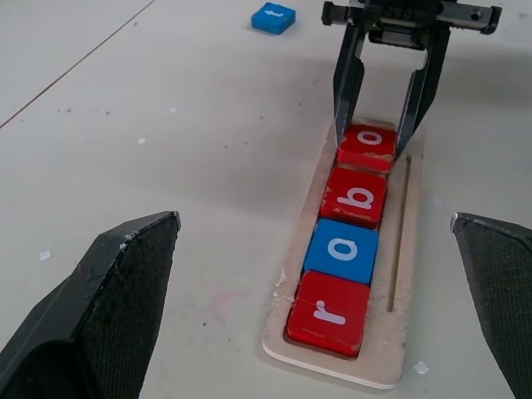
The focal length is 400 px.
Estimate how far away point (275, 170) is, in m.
0.232
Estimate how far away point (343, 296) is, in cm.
17.1
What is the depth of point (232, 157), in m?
0.239
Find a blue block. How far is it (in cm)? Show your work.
Location: (342, 251)
Opposite edges: (311, 243), (375, 258)
Apparent span = sqrt((375 - 311)^2 + (258 - 243)^2) = 66 px
Actual span: about 3.1 cm
Distance from the camera = focal length * actual span / apparent span = 400 * 3.1 / 66 = 18.8 cm
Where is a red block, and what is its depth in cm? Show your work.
Location: (331, 306)
Opposite edges: (294, 302), (364, 322)
Apparent span = sqrt((364 - 294)^2 + (322 - 302)^2) = 73 px
Actual span: about 3.0 cm
Distance from the camera = focal length * actual span / apparent span = 400 * 3.0 / 73 = 16.4 cm
